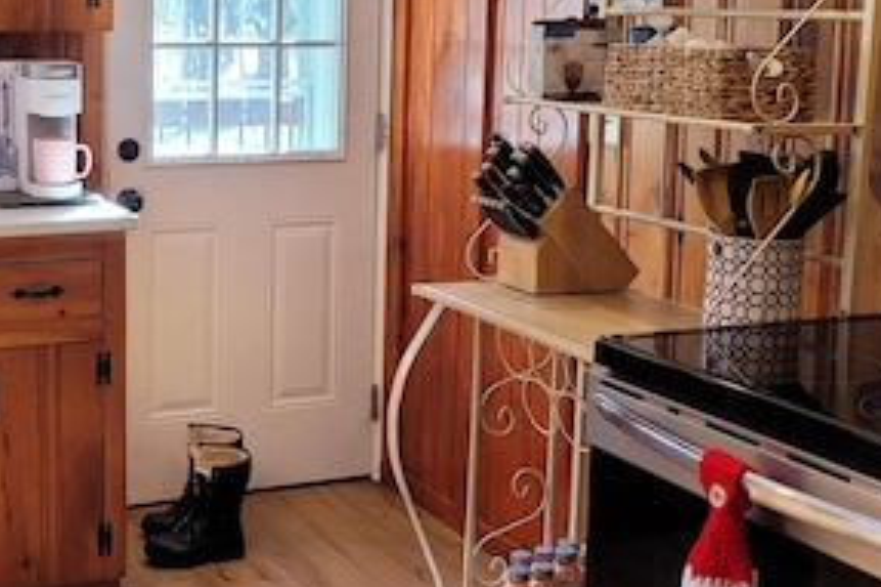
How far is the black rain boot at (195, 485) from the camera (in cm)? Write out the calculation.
Edges: (220, 423), (171, 529)
True span ~ 29.7 cm
Apparent span = sqrt((220 - 171)**2 + (529 - 423)**2) = 117 px
Focal length ~ 1430 px
Depth = focal length * true span / apparent span = 1430 * 29.7 / 117 = 363.0 cm
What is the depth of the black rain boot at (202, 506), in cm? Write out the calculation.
Edges: (195, 449), (195, 567)
True span ~ 29.2 cm
Apparent span = 567 - 449 = 118 px
Depth = focal length * true span / apparent span = 1430 * 29.2 / 118 = 353.9 cm
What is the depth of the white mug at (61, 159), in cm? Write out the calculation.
Edges: (29, 163), (93, 163)
True span ~ 14.5 cm
Apparent span = 93 - 29 = 64 px
Depth = focal length * true span / apparent span = 1430 * 14.5 / 64 = 324.0 cm
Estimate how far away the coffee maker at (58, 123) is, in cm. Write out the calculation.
Edges: (51, 61), (56, 201)
True span ~ 31.8 cm
Apparent span = sqrt((56 - 51)**2 + (201 - 61)**2) = 140 px
Depth = focal length * true span / apparent span = 1430 * 31.8 / 140 = 324.8 cm
